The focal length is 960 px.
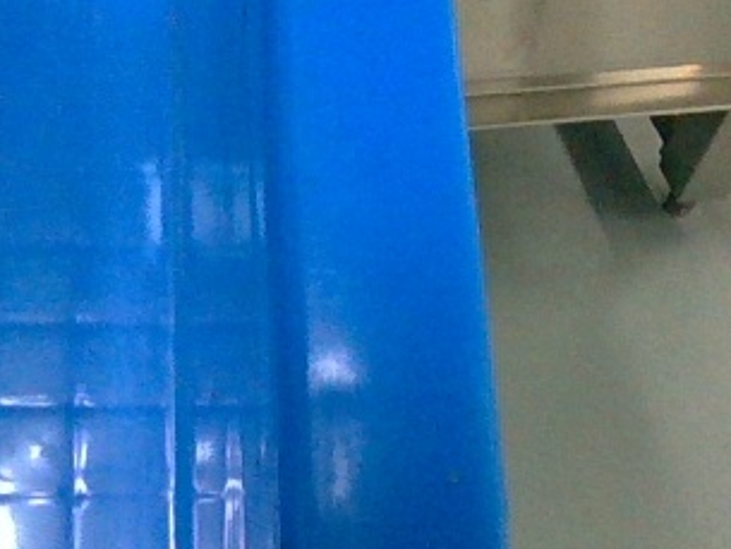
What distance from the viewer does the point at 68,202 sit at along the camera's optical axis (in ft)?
0.792

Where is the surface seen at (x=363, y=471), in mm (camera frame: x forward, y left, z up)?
(68, 0, -14)

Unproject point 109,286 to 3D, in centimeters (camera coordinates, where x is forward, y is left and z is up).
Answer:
(23.4, 6.4, -0.3)

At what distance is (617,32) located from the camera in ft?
2.043

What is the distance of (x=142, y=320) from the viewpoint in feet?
0.762

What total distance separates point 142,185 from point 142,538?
0.090 metres

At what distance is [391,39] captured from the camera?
3.14 inches

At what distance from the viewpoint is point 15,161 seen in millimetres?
243

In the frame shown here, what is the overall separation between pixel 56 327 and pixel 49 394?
1.7cm

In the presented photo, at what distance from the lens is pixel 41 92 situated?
0.252 meters

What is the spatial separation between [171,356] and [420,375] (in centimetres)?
16.8

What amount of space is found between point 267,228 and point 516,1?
54.5 cm

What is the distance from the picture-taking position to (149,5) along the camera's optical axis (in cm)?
26.5

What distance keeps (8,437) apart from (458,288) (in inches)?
6.83

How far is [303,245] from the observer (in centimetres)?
7.3

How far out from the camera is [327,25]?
3.12 inches

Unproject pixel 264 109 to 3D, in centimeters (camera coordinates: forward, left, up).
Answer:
(7.8, 0.8, 1.3)
